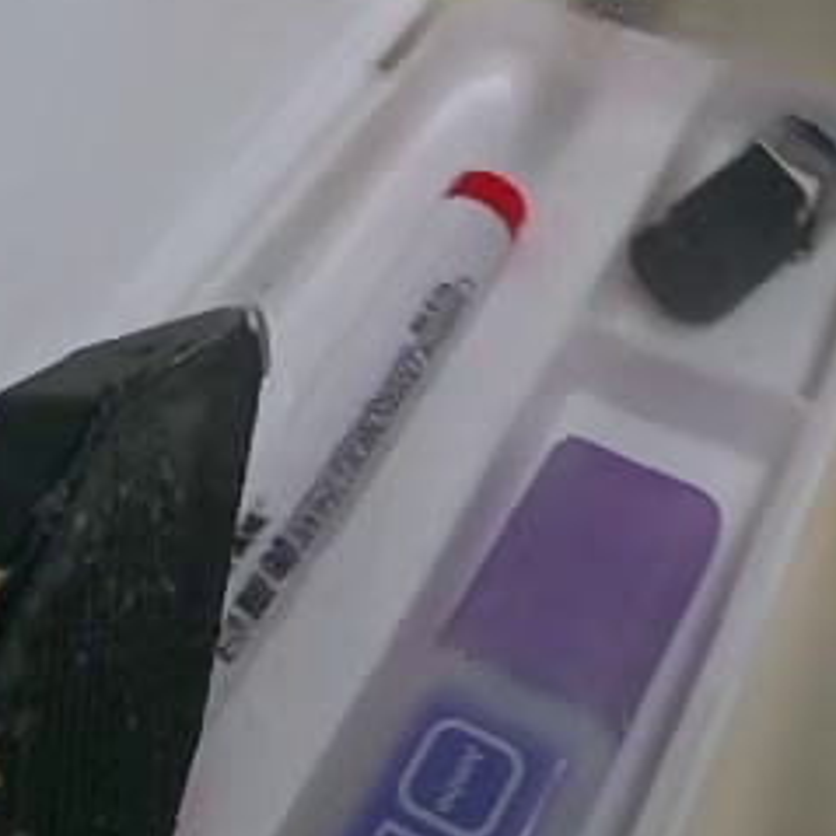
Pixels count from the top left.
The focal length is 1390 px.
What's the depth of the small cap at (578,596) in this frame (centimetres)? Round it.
The camera is 18 centimetres from the small cap at (578,596).
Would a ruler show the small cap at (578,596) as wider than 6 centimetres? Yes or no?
no
